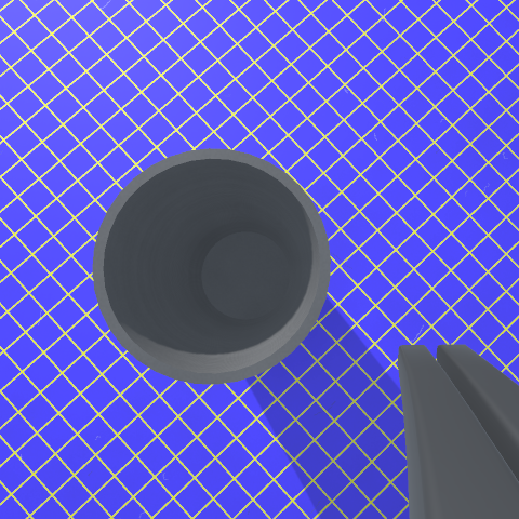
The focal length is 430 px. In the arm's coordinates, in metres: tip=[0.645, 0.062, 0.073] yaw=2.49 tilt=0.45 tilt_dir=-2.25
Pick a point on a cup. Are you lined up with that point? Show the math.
Cup: at (211, 266)
Spot straight below the gripper: (362, 321)
Gap right in the picture: about -0.070 m
Gap up in the picture: about 0.026 m
Picture right, in the arm's axes = (cos(yaw), sin(yaw)) = (cos(2.49), sin(2.49)) = (-0.795, 0.606)
Picture up, in the arm's axes = (-sin(yaw), cos(yaw)) = (-0.606, -0.795)
Move = gap right * picture right + gap up * picture up = -0.070 * (-0.795, 0.606) + 0.026 * (-0.606, -0.795) = (0.040, -0.063) m
Goal = tip + move = (0.645, 0.062) + (0.040, -0.063) = (0.685, -0.001) m
Length of the move = sqrt(0.040^2 + (-0.063)^2) = 0.075 m
Lined up (within 0.02 m)? 0.075 >= 0.02, so no
